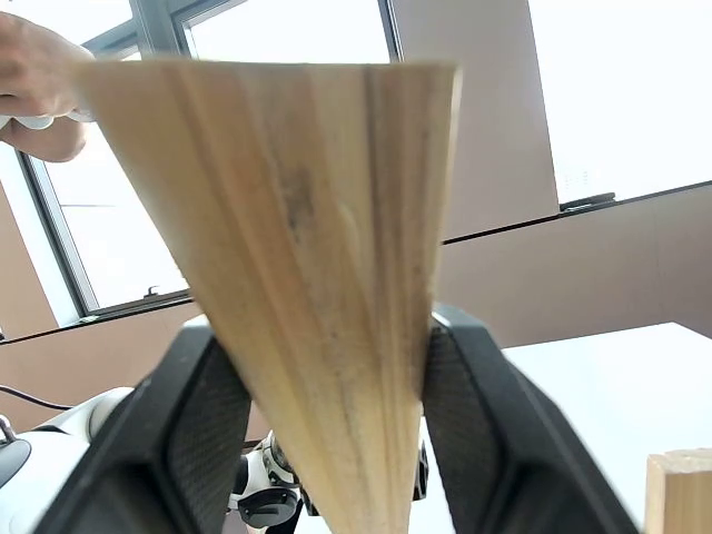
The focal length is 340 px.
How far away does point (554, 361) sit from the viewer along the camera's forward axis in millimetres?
739

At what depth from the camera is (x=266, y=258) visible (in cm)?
6.1

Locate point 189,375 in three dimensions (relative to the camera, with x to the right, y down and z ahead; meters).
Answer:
(-0.029, 0.017, 0.064)

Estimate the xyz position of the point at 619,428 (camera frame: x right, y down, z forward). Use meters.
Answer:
(0.420, 0.216, 0.514)

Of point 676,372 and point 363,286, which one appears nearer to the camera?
point 363,286

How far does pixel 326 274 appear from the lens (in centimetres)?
6.2

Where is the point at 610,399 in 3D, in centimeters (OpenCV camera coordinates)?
(45.6, 19.3, 57.9)

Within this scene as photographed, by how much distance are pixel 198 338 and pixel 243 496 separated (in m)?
0.38

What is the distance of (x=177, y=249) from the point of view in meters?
0.06

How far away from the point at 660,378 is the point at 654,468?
561 millimetres

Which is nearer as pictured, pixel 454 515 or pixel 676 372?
pixel 454 515

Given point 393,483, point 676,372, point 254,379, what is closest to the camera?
point 254,379

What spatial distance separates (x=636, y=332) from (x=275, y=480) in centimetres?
83.9

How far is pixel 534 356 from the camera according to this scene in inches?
30.49

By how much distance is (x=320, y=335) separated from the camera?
69mm

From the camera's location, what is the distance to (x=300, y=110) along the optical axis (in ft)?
0.16

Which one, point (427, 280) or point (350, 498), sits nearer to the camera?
point (427, 280)

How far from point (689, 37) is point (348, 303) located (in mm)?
2011

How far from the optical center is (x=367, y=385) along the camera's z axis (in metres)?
0.08

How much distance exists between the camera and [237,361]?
0.245 ft

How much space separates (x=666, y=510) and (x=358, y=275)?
24.3cm

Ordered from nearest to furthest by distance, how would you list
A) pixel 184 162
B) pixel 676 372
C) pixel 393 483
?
1. pixel 184 162
2. pixel 393 483
3. pixel 676 372

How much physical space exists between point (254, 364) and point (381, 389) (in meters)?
0.03
